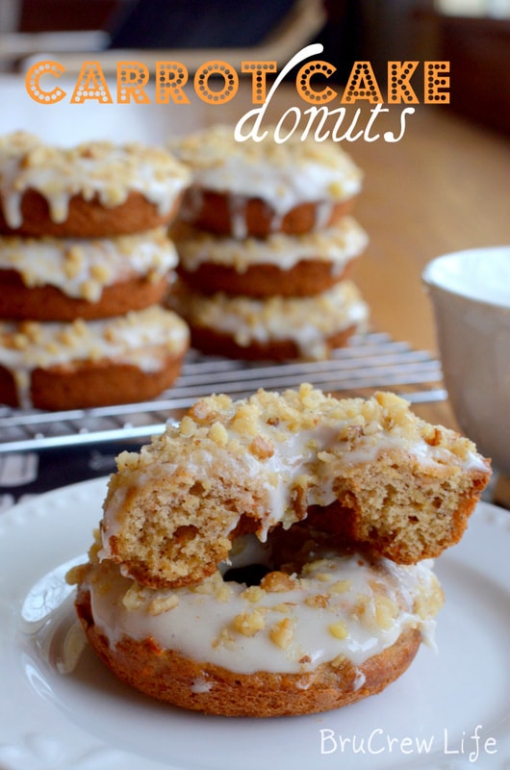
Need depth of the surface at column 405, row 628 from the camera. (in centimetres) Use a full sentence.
The z-distance from the camera to the surface at column 405, row 628 is 34.1 centimetres.

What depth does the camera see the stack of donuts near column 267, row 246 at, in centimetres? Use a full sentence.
The depth of the stack of donuts near column 267, row 246 is 59.5 centimetres.

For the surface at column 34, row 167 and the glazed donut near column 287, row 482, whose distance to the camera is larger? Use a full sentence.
As for the surface at column 34, row 167 and the glazed donut near column 287, row 482, the farther away is the surface at column 34, row 167.

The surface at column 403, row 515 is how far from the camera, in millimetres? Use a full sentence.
Seen from the camera, the surface at column 403, row 515 lies at a depth of 339 millimetres.

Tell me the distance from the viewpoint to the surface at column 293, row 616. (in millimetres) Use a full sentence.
The estimated depth of the surface at column 293, row 616 from the camera is 329 millimetres.

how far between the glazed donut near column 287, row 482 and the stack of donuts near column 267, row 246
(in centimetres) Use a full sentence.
The Euclidean distance from the glazed donut near column 287, row 482 to the stack of donuts near column 267, row 246 measures 26.9 centimetres.

